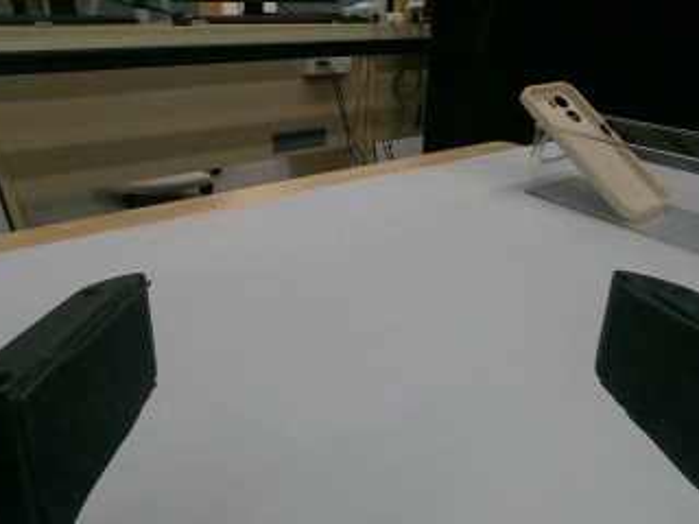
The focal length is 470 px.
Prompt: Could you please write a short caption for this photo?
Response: A beige phone case leans on a clear stand at the edge of a white tabletop.

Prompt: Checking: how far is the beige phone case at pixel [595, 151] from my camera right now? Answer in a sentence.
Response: The beige phone case at pixel [595, 151] sits about 46.3 cm away.

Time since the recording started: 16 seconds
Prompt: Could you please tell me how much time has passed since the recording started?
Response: 16 seconds

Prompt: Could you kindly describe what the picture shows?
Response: Two dark gripper fingers frame a white work surface with a beige phone case propped on a clear stand at the right, while a desk and hanging cables can be seen in the background.

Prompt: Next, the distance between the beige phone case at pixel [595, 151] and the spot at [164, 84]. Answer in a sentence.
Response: My estimate is 120.9 cm.

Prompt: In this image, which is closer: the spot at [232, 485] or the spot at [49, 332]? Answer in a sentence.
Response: The spot at [49, 332] is closest.

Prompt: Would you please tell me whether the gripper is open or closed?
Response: The gripper is open, with its two dark fingers held well apart.

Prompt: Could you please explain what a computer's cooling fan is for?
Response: It moves air through the computer to keep its parts from overheating.

